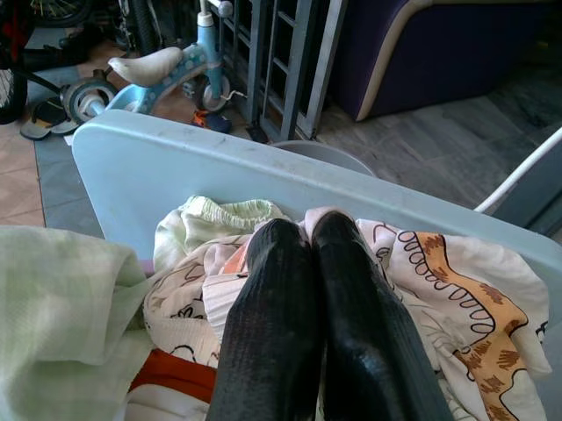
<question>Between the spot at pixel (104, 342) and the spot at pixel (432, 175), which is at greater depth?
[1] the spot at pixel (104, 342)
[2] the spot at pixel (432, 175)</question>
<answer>[2]</answer>
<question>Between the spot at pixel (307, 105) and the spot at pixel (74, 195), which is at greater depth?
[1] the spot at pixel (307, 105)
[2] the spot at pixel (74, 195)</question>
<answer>[1]</answer>
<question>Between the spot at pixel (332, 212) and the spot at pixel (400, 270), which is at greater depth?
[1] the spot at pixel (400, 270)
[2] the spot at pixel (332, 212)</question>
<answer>[1]</answer>
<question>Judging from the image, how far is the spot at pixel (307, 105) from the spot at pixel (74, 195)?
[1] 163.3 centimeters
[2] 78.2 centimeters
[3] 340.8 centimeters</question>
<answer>[2]</answer>
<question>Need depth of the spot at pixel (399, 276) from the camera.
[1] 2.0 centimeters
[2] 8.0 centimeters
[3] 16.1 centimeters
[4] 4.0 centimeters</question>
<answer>[3]</answer>
